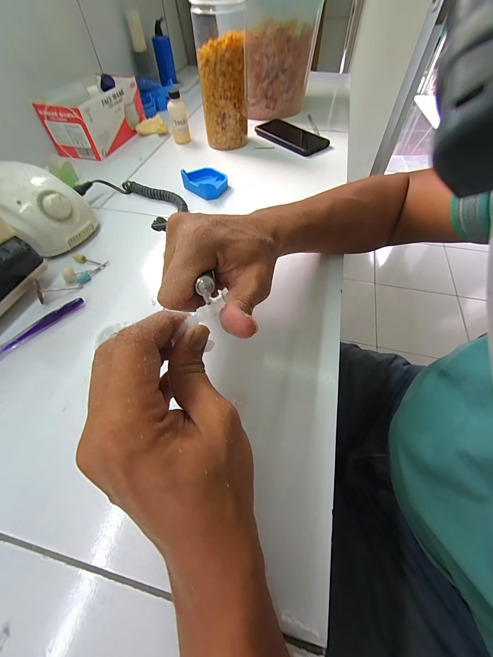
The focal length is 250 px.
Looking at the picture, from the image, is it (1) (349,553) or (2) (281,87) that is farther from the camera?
(2) (281,87)

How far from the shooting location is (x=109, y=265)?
0.349 meters

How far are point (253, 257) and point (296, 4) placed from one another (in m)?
0.701

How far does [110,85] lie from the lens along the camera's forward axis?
0.512 m

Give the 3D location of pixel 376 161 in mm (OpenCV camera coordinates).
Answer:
(675, -870, 1321)

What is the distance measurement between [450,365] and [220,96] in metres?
0.578

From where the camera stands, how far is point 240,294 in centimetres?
17.8

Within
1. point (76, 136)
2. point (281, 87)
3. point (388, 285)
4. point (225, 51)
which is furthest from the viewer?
point (388, 285)

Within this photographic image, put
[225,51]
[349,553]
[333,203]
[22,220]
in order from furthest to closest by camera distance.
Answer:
[225,51] → [349,553] → [22,220] → [333,203]

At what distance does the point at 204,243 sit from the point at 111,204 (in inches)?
14.30

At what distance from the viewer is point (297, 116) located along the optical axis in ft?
2.105

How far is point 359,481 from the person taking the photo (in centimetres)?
41.7

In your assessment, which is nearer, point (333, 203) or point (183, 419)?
point (183, 419)

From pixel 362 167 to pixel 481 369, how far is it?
1454 millimetres

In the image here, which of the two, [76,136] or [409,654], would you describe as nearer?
[409,654]

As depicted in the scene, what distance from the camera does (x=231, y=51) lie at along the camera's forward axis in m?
0.421

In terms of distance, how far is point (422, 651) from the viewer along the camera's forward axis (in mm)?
282

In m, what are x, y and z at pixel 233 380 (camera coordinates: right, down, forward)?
(-0.012, 0.051, 0.250)

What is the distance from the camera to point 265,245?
0.209 metres

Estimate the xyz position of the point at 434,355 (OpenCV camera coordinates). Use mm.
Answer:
(869, 126, 1177)

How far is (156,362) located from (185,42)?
1265 millimetres

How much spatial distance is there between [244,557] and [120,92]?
77.6 centimetres

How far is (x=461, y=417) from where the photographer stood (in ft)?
0.890
